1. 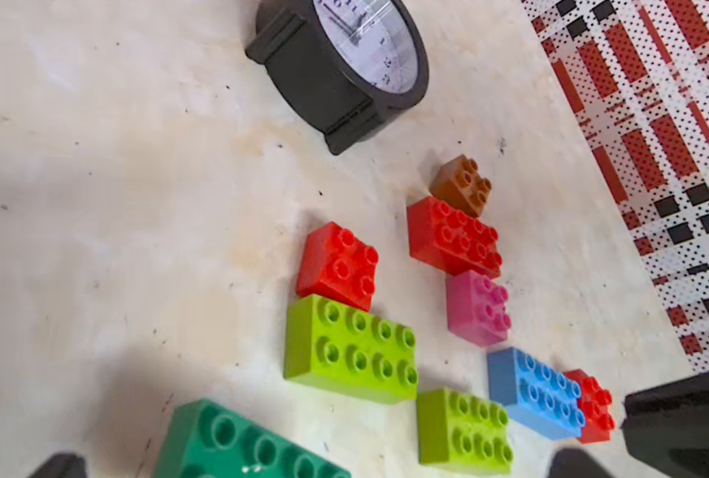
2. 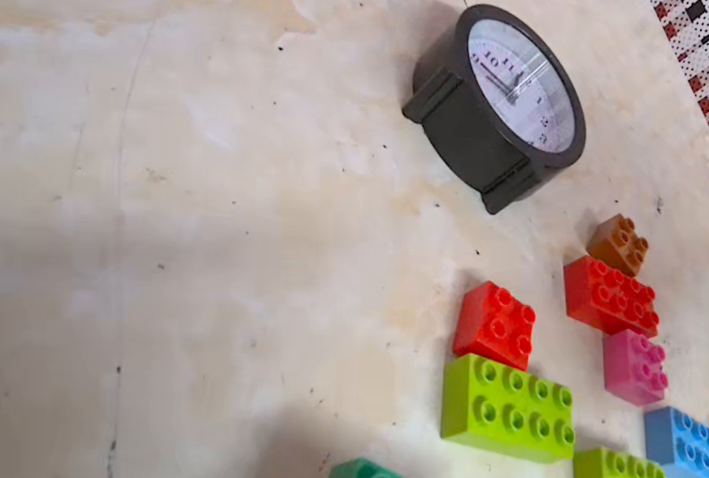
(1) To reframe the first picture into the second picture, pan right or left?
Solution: left
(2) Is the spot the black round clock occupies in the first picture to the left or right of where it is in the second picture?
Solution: left
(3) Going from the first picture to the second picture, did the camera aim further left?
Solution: yes
